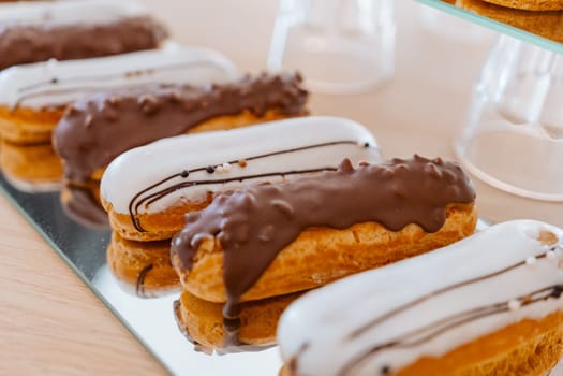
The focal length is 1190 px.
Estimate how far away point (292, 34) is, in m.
0.69
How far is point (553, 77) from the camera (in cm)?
55.2
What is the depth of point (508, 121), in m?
0.57
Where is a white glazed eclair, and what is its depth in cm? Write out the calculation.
Pixel: (221, 168)
Edge pixels: (103, 202), (365, 129)
Size in the image = sqrt((365 - 103)^2 + (202 - 129)^2) = 272 px
Real size: about 11.5 cm
Distance from the camera = focal length * real size / size in the image = 1190 * 11.5 / 272 = 50.3 cm
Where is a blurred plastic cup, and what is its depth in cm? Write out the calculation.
Pixel: (517, 121)
Edge pixels: (517, 192), (519, 42)
Size in the image = sqrt((519 - 517)^2 + (192 - 42)^2) = 150 px
Real size: about 7.1 cm
Distance from the camera = focal length * real size / size in the image = 1190 * 7.1 / 150 = 56.3 cm
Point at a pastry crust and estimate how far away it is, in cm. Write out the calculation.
Pixel: (326, 256)
Edge pixels: (182, 284), (474, 226)
Size in the image = sqrt((474 - 182)^2 + (284 - 226)^2) = 298 px
Real size: about 11.5 cm
Distance from the camera = focal length * real size / size in the image = 1190 * 11.5 / 298 = 45.9 cm
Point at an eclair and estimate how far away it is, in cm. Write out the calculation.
Pixel: (321, 229)
Edge pixels: (173, 263), (473, 190)
Size in the image = sqrt((473 - 173)^2 + (263 - 190)^2) = 309 px
Real size: about 11.9 cm
Distance from the camera = focal length * real size / size in the image = 1190 * 11.9 / 309 = 45.8 cm
